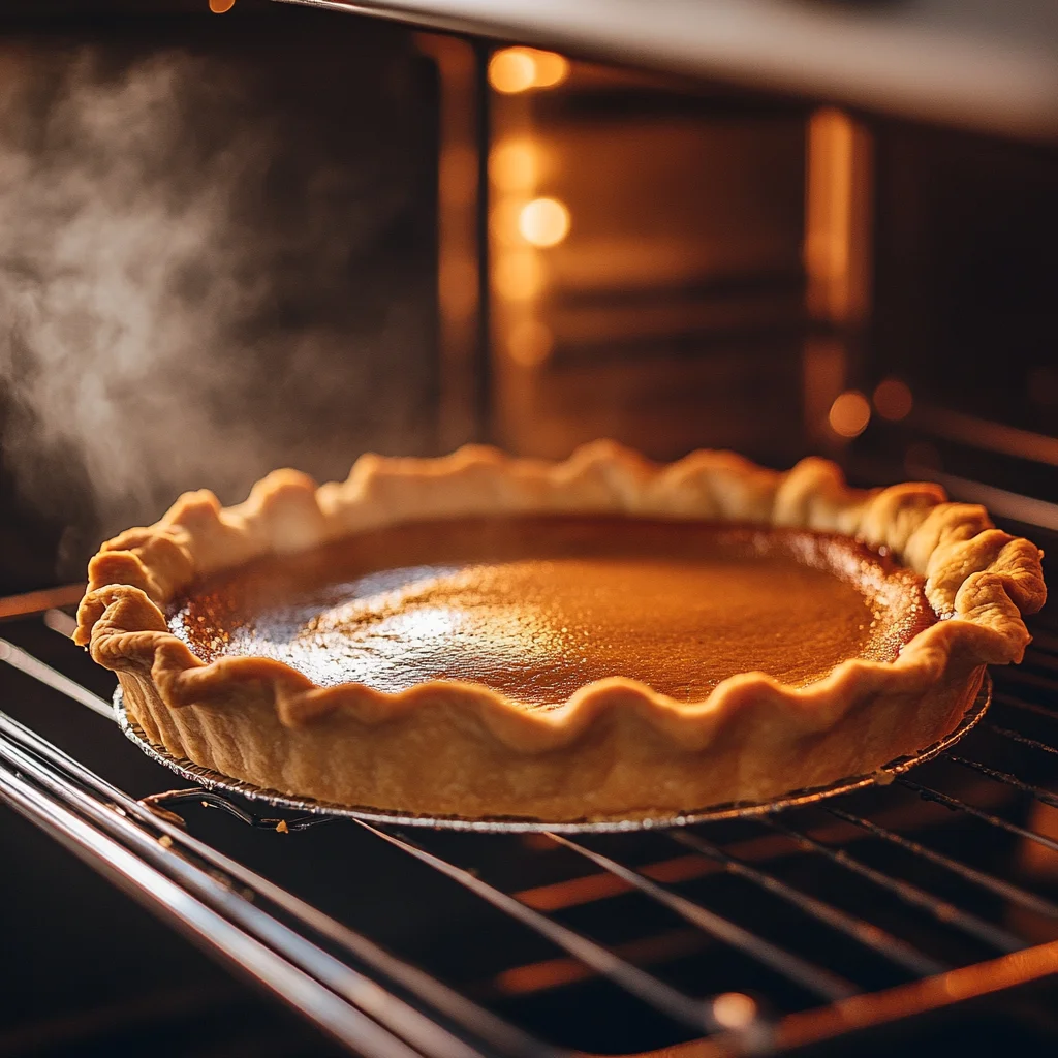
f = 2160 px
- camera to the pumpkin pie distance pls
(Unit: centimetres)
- 58.6 cm
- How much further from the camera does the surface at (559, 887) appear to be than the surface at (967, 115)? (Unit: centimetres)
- 23.3 cm
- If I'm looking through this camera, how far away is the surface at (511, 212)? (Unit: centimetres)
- 85.2 cm
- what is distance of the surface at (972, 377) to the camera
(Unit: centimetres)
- 79.4 cm
